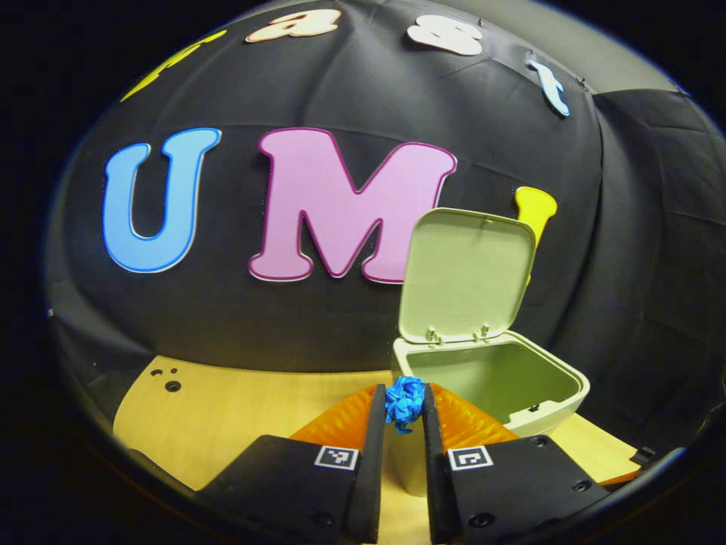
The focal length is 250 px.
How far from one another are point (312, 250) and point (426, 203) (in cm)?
22.7

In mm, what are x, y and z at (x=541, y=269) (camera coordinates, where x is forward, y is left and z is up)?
(494, -450, 14)

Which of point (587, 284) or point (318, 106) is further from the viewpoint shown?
point (587, 284)

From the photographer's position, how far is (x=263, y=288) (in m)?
0.448

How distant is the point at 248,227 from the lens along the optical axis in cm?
39.4

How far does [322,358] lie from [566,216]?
0.755 meters

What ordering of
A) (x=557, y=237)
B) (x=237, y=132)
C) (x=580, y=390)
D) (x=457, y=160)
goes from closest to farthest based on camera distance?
(x=580, y=390), (x=237, y=132), (x=457, y=160), (x=557, y=237)

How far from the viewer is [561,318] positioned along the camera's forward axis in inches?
22.57

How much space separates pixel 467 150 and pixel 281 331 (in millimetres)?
574

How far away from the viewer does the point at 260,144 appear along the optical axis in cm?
34.3

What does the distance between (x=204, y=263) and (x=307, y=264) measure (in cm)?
21.6

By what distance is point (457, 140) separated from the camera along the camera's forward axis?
0.381 meters

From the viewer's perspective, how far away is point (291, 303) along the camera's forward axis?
1.545ft

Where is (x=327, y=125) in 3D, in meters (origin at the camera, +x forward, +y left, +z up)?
(0.349, 0.074, 0.290)

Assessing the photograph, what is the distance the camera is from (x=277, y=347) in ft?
1.683

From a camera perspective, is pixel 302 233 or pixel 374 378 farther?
pixel 374 378

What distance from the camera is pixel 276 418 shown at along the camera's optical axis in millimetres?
412

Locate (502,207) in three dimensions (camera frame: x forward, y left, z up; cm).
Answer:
(43.6, -29.0, 16.1)

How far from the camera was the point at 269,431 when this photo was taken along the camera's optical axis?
368mm

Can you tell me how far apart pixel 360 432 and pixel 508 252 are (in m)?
0.293

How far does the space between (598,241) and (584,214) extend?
0.107m

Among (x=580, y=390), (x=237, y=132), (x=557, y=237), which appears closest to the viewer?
(x=580, y=390)
